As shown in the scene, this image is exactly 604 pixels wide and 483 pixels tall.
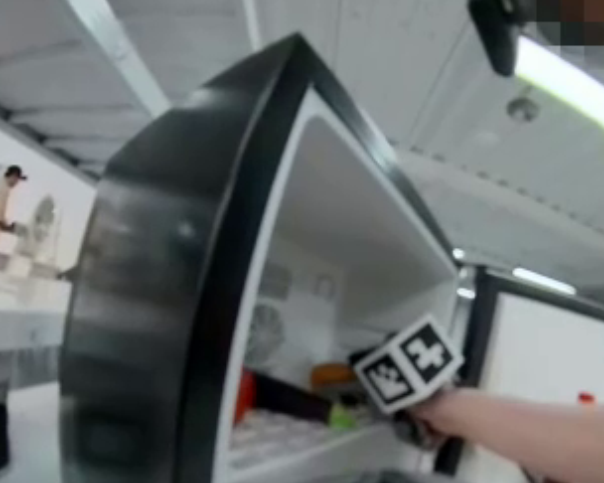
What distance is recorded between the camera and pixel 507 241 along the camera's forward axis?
11.780ft

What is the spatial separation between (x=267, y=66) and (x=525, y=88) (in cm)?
212.5

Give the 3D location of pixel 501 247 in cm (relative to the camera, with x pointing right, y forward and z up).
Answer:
(288.4, 380.7, 4.6)

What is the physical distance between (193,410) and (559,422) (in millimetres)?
296

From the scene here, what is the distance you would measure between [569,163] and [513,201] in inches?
30.66

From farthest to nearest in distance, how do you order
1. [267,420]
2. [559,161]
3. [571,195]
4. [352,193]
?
1. [571,195]
2. [559,161]
3. [267,420]
4. [352,193]

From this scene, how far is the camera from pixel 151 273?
0.16 meters

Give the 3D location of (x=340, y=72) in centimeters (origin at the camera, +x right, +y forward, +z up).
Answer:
(24.4, 229.5, 131.8)

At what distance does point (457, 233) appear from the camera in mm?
3999

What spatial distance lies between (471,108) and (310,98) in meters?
2.50

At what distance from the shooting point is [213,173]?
0.15 meters

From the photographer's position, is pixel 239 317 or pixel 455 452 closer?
pixel 239 317

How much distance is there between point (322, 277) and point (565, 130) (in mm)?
2504

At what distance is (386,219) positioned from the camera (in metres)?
0.29

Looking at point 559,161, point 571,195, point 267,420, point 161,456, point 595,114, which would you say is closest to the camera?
point 161,456

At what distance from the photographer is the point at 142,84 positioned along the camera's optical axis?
52.6 centimetres

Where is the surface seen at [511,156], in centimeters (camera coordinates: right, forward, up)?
(182.2, 234.4, 88.8)

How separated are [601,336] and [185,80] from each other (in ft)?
5.15

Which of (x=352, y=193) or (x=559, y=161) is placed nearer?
(x=352, y=193)

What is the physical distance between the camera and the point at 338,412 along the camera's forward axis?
11.80 inches

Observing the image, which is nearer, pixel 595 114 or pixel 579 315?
pixel 579 315

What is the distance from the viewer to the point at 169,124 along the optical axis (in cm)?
23.1

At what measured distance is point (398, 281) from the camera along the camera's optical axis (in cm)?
47.6
